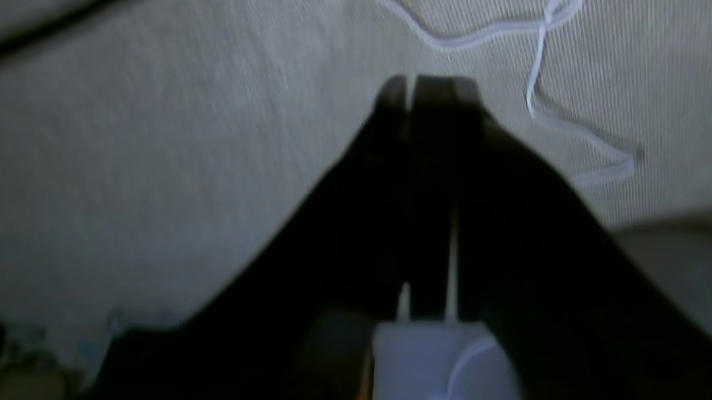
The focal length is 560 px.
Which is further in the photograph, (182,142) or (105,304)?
(105,304)

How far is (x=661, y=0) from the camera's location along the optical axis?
69.1cm

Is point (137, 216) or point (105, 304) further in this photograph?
point (105, 304)

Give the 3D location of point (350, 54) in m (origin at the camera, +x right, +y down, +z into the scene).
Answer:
(-0.005, -0.222, 0.845)

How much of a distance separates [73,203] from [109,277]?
0.280 m

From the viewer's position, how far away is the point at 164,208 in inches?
47.35

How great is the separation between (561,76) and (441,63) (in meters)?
0.186

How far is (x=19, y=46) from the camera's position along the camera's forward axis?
91.8 centimetres

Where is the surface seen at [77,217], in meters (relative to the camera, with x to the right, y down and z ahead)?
(-0.565, 0.034, 1.255)

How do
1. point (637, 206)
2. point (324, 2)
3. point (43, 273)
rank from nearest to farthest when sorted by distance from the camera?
point (324, 2) < point (637, 206) < point (43, 273)

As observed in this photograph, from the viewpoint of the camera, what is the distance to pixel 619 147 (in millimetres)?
919

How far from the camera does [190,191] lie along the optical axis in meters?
1.152

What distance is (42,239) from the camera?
52.31 inches

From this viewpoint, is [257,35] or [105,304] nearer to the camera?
[257,35]

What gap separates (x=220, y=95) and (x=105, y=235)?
52.8 centimetres

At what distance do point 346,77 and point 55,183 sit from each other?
2.127 ft

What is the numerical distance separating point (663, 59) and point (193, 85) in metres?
0.736

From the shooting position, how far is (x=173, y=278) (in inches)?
56.04

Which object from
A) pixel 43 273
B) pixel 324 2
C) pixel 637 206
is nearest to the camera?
pixel 324 2

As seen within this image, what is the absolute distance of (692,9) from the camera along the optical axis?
69.5 cm

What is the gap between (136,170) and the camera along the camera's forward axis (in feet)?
3.671

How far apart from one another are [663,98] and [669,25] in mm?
143

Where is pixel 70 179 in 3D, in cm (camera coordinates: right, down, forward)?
(-53.8, -4.3, 116.1)
